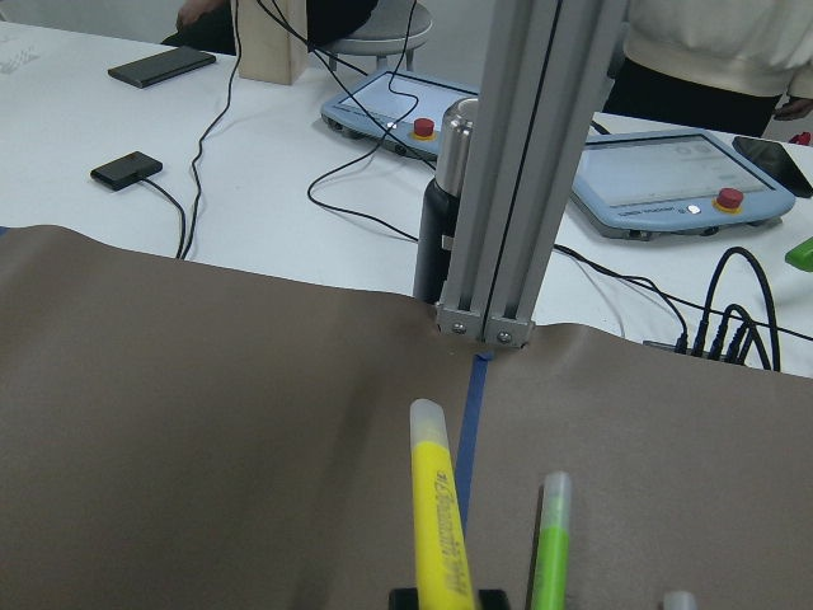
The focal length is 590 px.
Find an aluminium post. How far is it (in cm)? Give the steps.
Position in the image: (507, 191)
Edge pixels: (469, 156), (573, 176)
Apparent span = √((573 − 469)² + (176 − 156)²) = 106 px
Real span ≈ 6.1 cm
Depth = focal length × real span / apparent span = 590 × 6.1 / 106 = 34.0 cm
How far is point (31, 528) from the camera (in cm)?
29.9
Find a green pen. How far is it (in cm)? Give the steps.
Position in the image: (549, 545)
Edge pixels: (538, 539), (569, 543)
Apparent span = √((569 − 538)² + (543 − 539)²) = 31 px
Real span ≈ 1.6 cm
Depth = focal length × real span / apparent span = 590 × 1.6 / 31 = 30.5 cm
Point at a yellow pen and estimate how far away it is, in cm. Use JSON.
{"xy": [437, 510], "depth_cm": 17.7}
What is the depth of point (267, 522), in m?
0.311
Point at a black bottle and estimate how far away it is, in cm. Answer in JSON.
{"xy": [442, 216], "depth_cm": 42.2}
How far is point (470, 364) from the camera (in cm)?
40.8
